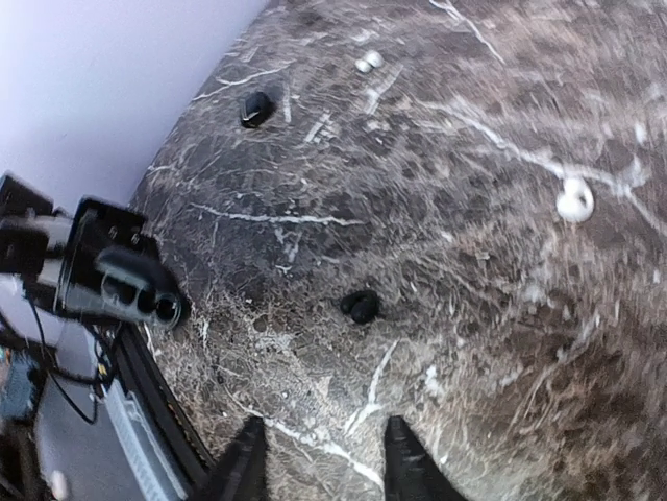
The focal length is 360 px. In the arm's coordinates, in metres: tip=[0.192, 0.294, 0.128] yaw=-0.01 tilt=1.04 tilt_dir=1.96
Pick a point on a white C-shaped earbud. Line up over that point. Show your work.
White C-shaped earbud: at (575, 204)
Spot straight below the gripper: (443, 420)
Gap right in the picture ≈ 0.103 m
Gap up in the picture ≈ 0.107 m
Picture right, in the arm's axes = (cos(yaw), sin(yaw)) = (cos(-0.01), sin(-0.01)) = (1.000, -0.010)
Picture up, in the arm's axes = (-sin(yaw), cos(yaw)) = (0.010, 1.000)
Move = gap right × picture right + gap up × picture up = 0.103 × (1.000, -0.010) + 0.107 × (0.010, 1.000) = (0.104, 0.106) m
New position = tip + move = (0.192, 0.294) + (0.104, 0.106) = (0.296, 0.400) m
Distance to move = √(0.104² + 0.106²) = 0.148 m
Already lined up (within 0.02 m)? 0.148 ≥ 0.02, so no
